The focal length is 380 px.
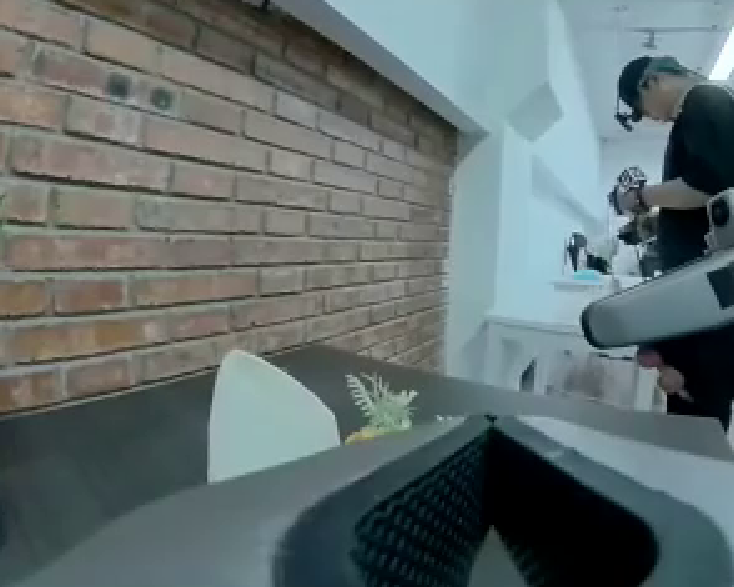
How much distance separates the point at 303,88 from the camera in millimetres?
769

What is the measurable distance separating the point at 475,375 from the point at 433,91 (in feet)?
3.37

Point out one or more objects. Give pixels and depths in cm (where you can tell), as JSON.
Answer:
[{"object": "bouquet", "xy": [375, 403]}, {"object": "empty vase", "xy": [265, 418], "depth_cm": 17.9}]

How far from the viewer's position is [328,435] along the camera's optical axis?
182 mm

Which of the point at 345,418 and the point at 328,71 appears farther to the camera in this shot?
the point at 328,71

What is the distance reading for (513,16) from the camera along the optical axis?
1.17m

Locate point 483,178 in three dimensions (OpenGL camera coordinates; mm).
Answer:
(421, 431, -1317)

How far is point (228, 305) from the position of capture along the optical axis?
727 millimetres

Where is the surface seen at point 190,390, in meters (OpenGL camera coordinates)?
(-0.285, -0.157, -0.622)

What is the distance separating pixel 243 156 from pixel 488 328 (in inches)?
36.86

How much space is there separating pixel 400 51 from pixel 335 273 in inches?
21.95

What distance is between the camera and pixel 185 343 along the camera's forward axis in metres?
0.67

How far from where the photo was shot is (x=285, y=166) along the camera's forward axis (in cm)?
77.8

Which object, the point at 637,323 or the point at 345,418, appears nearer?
the point at 637,323

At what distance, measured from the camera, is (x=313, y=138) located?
2.692 ft

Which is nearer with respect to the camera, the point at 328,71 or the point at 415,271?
the point at 328,71

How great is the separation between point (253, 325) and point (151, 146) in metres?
0.37

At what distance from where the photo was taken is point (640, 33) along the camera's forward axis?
224.5cm
